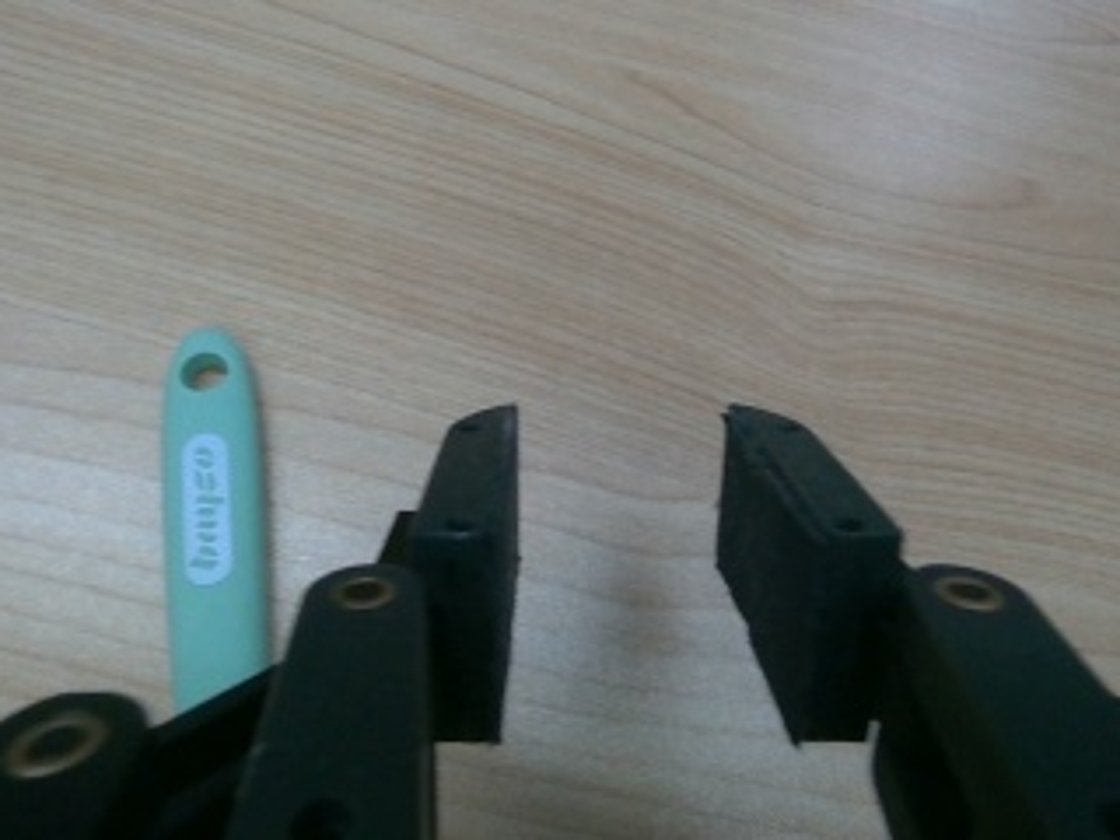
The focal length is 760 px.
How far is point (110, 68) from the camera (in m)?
0.157
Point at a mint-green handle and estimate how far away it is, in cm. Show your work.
Position in the image: (211, 428)
Edges: (167, 520), (265, 517)
Size in the image = √((265 - 167)² + (520 - 517)²) = 98 px
Real size ≈ 1.5 cm
Distance = focal length × real size / size in the image = 760 × 1.5 / 98 = 11.6 cm
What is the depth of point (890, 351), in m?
0.154
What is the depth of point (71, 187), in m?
0.145
